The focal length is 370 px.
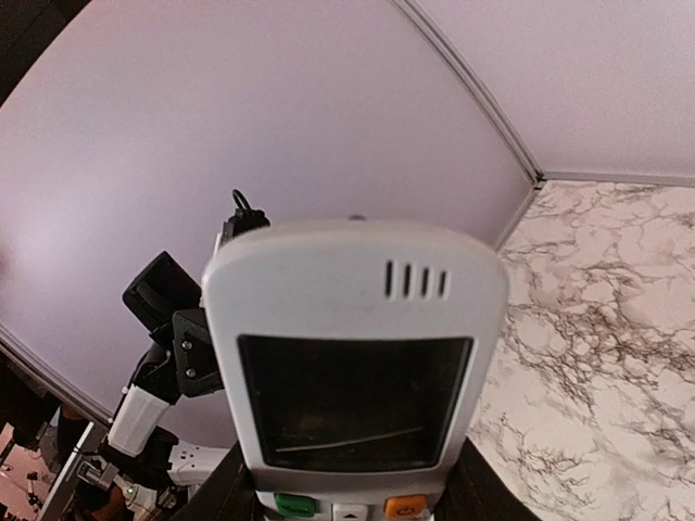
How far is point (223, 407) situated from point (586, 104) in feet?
3.014

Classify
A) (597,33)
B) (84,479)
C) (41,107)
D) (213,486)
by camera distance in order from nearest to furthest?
(213,486)
(597,33)
(41,107)
(84,479)

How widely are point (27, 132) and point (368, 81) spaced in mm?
655

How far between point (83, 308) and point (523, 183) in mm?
985

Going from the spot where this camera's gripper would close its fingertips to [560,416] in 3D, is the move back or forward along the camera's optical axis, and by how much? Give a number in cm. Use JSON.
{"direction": "forward", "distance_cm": 31.1}

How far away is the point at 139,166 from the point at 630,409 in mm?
809

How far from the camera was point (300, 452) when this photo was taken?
66 mm

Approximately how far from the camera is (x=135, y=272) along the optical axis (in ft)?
1.949

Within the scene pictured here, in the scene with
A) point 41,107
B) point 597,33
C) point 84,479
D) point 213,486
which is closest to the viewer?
point 213,486

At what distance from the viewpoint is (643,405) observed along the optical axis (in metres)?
0.321

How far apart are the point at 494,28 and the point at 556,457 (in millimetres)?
707

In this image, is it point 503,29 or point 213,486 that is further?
point 503,29

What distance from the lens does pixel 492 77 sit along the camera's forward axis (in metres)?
0.685

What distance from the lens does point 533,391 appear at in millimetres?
465

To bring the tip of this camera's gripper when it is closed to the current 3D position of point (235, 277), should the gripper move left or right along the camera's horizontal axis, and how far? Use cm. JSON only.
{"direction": "left", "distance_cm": 1.7}

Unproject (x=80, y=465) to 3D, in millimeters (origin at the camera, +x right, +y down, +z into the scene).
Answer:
(-594, 477, 628)

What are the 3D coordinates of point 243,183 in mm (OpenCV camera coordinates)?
(-167, -129, 634)

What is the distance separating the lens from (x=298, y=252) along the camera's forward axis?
49mm

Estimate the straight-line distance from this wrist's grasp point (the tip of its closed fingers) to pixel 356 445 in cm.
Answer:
3.3

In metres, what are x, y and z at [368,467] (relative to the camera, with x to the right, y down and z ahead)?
(0.006, 0.042, 0.068)

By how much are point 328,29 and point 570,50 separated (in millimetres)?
447

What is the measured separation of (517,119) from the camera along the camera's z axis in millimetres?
733

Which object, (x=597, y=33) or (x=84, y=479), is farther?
(x=84, y=479)

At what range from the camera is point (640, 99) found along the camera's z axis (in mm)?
435

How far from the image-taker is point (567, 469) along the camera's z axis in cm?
34.6

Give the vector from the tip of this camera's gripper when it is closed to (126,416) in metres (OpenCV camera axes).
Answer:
(-0.276, 0.153, 0.306)

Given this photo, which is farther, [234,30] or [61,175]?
[234,30]
